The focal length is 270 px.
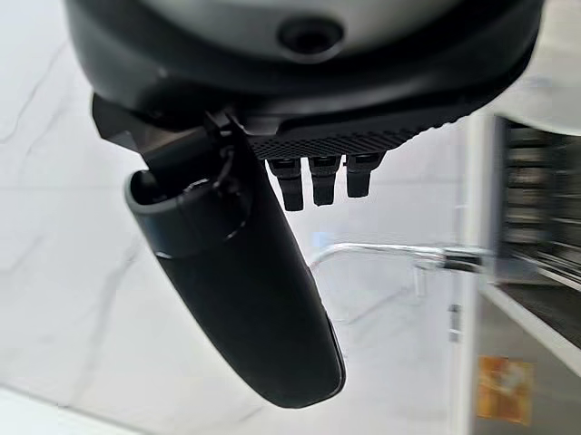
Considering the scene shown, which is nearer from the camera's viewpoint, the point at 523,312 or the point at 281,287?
the point at 281,287

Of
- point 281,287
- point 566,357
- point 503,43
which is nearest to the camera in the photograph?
point 503,43

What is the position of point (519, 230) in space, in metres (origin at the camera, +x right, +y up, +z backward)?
(0.311, -0.005, -0.370)

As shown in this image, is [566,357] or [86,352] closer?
[566,357]

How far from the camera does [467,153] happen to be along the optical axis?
0.515 meters

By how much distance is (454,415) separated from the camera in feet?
1.848

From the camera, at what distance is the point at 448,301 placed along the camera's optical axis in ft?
1.798

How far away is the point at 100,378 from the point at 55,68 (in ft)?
2.529

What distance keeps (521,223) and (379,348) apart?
0.378 metres

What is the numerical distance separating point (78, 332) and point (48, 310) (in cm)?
10.8

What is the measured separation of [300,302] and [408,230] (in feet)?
1.789

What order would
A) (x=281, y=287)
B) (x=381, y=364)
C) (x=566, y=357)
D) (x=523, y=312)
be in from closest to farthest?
(x=281, y=287)
(x=566, y=357)
(x=523, y=312)
(x=381, y=364)

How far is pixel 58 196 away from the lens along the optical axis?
665 mm

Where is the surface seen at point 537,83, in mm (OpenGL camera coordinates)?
(191, 111, -208)

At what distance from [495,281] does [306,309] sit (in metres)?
0.438

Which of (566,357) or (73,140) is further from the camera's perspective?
(73,140)

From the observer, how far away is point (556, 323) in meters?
0.275

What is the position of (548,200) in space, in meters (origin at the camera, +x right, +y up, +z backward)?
(0.337, 0.034, -0.354)

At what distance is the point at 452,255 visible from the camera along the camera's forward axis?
0.429 meters

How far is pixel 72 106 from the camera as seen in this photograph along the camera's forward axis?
62.3 centimetres

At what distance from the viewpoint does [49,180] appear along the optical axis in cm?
66.5

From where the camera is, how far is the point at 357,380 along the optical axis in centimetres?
62.8

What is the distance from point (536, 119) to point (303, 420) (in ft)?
2.483
